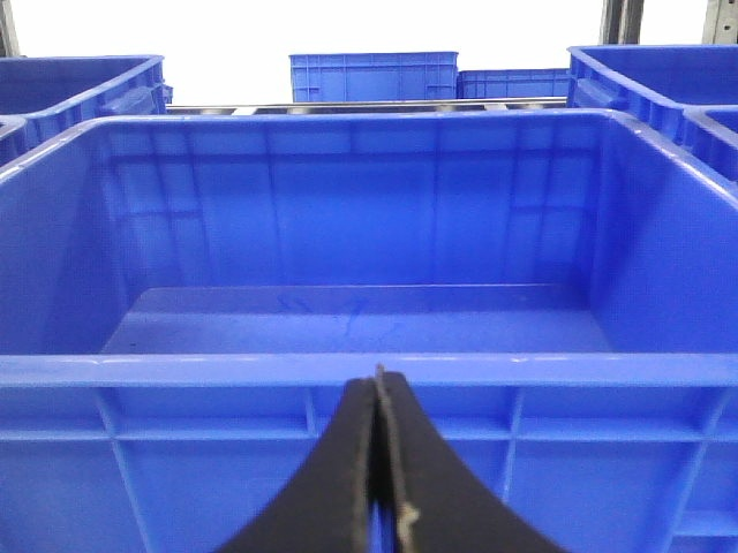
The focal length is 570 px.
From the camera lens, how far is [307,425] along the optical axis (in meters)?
0.198

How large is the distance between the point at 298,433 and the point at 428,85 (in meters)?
1.381

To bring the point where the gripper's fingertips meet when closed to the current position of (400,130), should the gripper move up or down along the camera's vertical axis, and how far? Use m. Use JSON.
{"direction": "up", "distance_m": 0.139}

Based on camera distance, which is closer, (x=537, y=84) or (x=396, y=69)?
(x=396, y=69)

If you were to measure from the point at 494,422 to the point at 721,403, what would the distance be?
74 millimetres

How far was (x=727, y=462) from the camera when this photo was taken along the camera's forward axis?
0.688ft

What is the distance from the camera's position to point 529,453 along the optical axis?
0.203 metres

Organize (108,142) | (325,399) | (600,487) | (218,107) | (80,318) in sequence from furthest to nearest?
(218,107) → (108,142) → (80,318) → (600,487) → (325,399)

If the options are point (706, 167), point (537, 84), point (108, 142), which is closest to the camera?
point (706, 167)

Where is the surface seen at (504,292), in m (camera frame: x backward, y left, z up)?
(-0.515, -0.126, -0.026)

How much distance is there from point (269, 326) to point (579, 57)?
1.682 feet

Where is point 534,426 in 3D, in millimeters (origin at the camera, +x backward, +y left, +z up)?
(-195, -58, -56)

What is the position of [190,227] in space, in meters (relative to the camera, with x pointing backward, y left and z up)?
(-0.500, 0.153, 0.031)

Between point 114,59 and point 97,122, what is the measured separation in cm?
36.1

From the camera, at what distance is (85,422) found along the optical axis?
0.653ft

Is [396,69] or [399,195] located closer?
[399,195]

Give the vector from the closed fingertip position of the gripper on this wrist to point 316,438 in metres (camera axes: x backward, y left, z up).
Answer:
(-0.084, 0.020, -0.030)

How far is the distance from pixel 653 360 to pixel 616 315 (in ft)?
0.869

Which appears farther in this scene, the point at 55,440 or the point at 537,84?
the point at 537,84

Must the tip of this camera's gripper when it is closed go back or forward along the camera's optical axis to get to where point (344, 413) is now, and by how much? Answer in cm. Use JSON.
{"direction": "back", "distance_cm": 2.0}

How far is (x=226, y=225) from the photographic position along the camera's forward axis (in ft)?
1.635

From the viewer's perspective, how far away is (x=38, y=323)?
372mm

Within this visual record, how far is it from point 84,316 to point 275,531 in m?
0.415

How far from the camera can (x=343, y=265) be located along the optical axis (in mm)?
516

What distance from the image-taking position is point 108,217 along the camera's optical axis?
1.542ft

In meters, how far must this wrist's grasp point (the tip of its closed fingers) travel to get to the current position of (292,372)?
0.072

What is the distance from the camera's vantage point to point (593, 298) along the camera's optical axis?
0.480 metres
